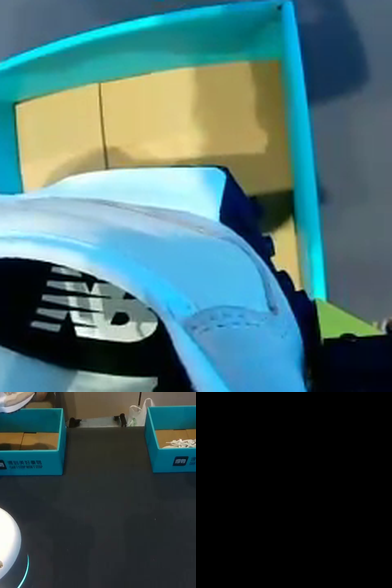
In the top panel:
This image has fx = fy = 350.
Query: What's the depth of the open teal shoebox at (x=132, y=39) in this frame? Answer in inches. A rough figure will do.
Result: About 10 in.
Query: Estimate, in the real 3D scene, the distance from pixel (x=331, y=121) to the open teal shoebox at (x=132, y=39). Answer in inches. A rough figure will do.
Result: About 9 in.
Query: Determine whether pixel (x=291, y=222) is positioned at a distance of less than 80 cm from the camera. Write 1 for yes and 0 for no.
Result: 1
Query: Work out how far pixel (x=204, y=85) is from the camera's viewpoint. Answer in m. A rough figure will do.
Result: About 0.36 m.
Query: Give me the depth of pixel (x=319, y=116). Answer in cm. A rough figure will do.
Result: About 34 cm.
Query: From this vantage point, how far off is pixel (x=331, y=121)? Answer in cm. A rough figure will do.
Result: About 34 cm.
